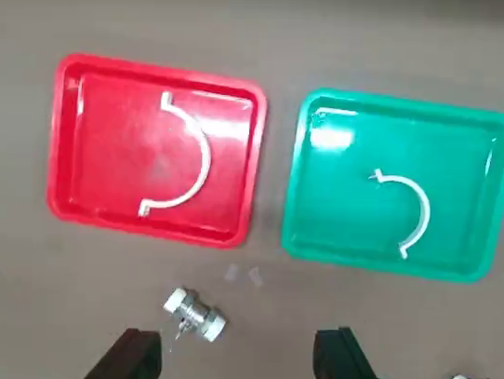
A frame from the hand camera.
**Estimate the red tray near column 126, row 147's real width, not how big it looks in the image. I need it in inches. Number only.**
13.1

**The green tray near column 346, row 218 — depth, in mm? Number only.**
586

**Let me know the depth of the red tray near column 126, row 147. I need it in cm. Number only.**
58.8

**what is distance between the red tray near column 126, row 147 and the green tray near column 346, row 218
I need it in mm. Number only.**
377

